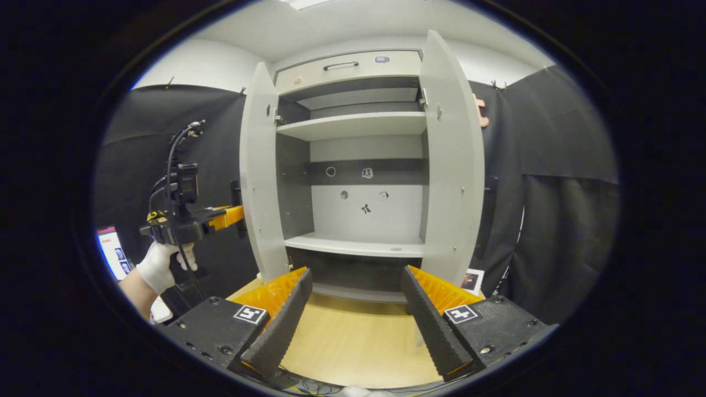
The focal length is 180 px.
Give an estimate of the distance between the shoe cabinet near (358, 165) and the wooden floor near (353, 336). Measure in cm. That's roughly 80.2 cm.
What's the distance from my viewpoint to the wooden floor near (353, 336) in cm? It's about 48.5 cm away.
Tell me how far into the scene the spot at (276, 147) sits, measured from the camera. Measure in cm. Approximately 52.6 cm.
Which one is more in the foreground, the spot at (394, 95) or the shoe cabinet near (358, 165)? the spot at (394, 95)
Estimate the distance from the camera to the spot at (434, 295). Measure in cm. Around 9.6 cm.
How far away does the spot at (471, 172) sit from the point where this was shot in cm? Close to 17.9 cm.
